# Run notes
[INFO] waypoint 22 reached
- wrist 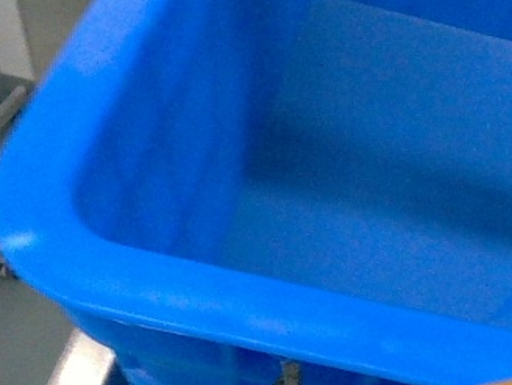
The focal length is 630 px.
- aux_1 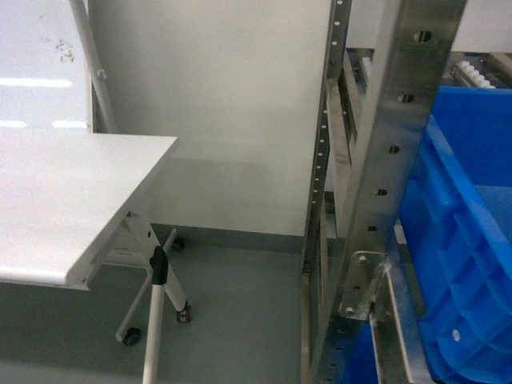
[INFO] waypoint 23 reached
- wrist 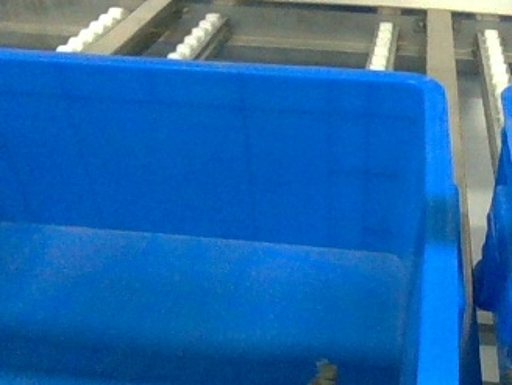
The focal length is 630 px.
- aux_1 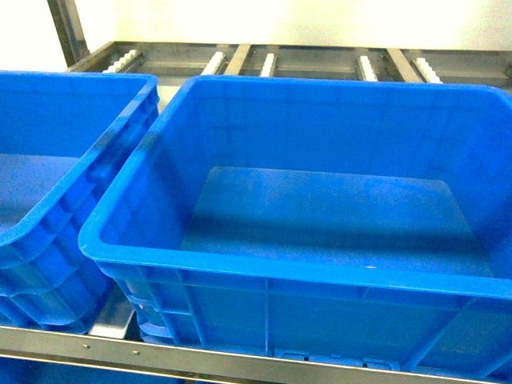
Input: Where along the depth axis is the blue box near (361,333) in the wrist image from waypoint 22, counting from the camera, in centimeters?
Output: 12.1
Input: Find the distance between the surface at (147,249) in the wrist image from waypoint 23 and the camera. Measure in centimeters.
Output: 54.3
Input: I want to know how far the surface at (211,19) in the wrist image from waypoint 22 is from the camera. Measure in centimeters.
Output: 20.8
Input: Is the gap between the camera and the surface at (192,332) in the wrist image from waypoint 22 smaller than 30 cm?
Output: yes
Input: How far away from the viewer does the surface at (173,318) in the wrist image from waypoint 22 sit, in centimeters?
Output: 12.3
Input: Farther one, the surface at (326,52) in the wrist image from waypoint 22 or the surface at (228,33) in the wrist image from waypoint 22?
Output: surface at (326,52) in the wrist image from waypoint 22
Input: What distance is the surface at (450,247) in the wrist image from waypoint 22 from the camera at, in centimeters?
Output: 31.7
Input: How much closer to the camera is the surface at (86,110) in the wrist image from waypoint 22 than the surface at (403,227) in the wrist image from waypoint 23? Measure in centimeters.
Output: 34.5
